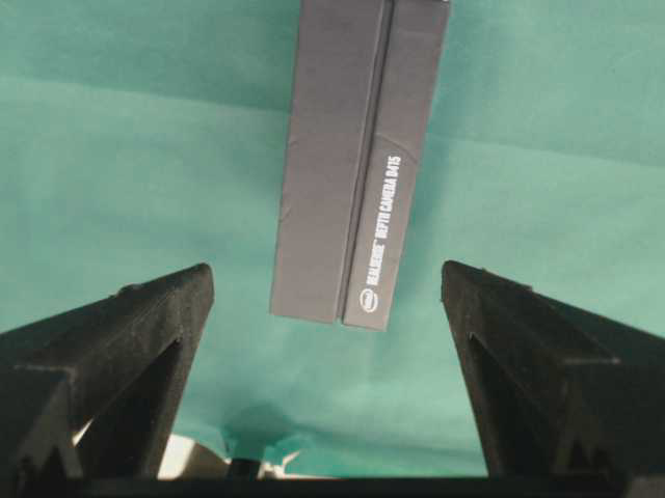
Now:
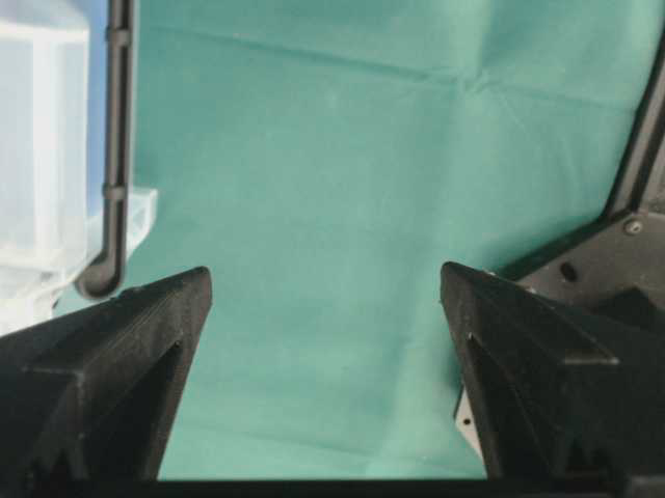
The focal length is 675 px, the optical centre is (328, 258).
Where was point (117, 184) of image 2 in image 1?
out of view
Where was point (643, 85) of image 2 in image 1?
out of view
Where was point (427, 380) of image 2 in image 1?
out of view
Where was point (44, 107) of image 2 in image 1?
out of view
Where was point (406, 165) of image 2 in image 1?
out of view
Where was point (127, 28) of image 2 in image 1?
out of view
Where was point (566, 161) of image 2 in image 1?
out of view
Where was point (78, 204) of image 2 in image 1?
out of view
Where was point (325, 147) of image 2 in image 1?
out of view
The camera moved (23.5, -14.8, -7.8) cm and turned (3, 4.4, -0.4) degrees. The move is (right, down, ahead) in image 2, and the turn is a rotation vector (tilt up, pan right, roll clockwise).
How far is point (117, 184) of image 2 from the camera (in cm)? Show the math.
In image 1: out of view, so can't triangulate
Estimated depth: about 26.3 cm
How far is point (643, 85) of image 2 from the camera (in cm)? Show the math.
In image 1: out of view, so can't triangulate
Estimated depth: about 34.5 cm
